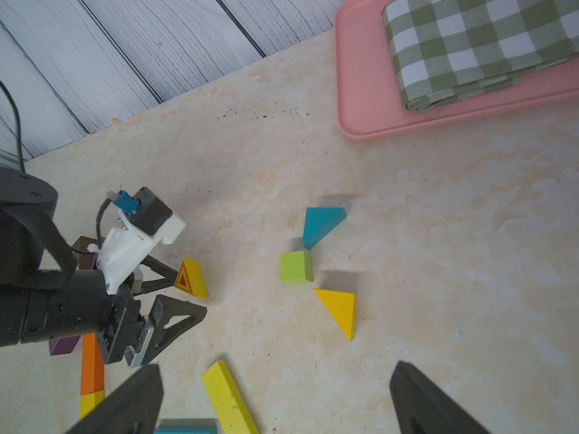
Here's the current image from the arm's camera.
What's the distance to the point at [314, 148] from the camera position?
32.8 cm
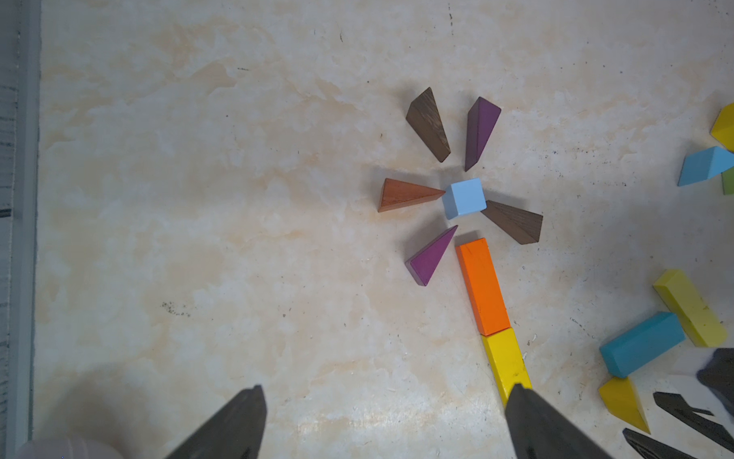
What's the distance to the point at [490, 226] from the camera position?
28.5 cm
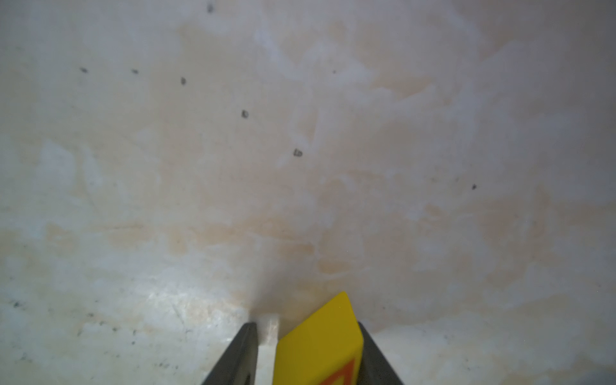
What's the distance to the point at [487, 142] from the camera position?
8.3 cm
